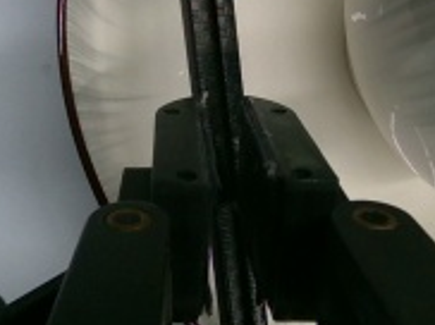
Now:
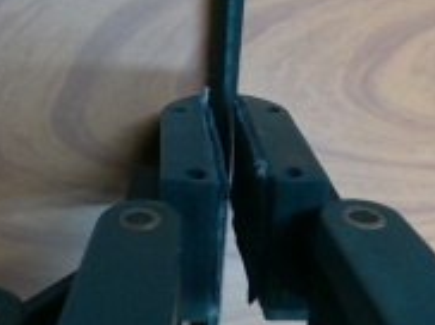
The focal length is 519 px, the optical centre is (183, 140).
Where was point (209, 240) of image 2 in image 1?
on the gripper
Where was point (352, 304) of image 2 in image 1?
on the gripper
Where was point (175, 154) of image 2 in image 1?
on the gripper
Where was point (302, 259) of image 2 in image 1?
on the gripper
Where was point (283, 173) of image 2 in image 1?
on the gripper
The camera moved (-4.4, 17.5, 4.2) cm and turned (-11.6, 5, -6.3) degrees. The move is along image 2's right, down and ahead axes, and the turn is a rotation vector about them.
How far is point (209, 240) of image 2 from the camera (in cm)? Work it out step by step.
In image 1: it moves with the camera, so can't triangulate
Depth ≈ 7.8 cm
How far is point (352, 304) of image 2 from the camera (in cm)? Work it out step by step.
In image 1: it moves with the camera, so can't triangulate
Depth ≈ 6.3 cm
